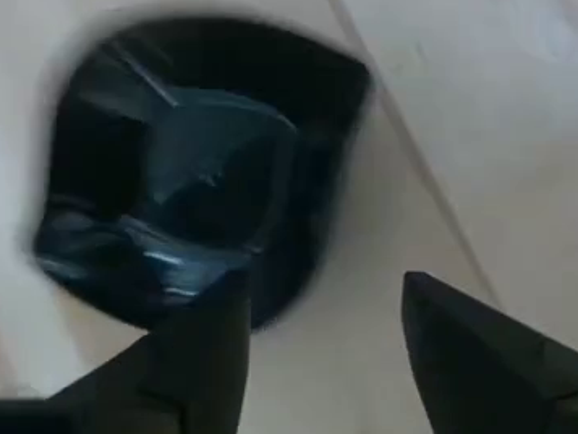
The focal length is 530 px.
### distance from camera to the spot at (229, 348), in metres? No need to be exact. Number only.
0.08

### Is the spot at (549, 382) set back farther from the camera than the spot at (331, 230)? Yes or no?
no

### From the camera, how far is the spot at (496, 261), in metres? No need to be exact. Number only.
0.14

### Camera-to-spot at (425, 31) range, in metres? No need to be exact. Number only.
0.14

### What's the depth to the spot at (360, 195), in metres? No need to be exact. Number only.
0.15

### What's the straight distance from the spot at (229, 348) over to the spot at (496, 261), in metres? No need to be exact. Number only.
0.09

